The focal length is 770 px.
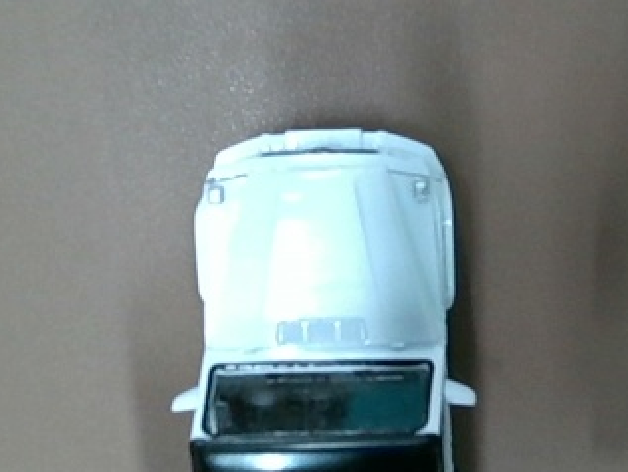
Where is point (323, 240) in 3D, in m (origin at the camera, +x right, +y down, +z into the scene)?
(0.002, 0.001, 0.145)

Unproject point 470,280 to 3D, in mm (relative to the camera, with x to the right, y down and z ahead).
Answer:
(36, 10, 172)

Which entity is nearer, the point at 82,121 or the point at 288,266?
the point at 288,266

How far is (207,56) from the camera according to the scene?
6.75 inches

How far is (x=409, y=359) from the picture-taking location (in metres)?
0.141

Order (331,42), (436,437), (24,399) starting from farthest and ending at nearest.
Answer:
(24,399) → (331,42) → (436,437)

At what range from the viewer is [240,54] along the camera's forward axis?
0.559 feet

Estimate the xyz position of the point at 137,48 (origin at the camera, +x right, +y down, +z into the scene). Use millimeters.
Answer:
(-38, -41, 173)

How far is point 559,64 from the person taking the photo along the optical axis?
16.1cm

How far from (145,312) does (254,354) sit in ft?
0.155

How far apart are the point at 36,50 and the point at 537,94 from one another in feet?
0.363

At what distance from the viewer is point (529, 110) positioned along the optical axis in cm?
16.4

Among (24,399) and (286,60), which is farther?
(24,399)

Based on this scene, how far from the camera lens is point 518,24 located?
161mm

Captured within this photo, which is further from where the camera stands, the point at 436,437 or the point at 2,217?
the point at 2,217

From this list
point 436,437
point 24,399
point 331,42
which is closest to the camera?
point 436,437

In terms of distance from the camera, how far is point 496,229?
16.9 centimetres

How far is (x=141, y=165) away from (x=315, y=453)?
80mm

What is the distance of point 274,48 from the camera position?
0.555 feet

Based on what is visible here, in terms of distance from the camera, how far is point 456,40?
0.536 ft

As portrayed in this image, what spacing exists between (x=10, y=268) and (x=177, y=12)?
0.230 ft

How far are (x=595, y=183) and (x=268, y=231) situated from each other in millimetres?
73
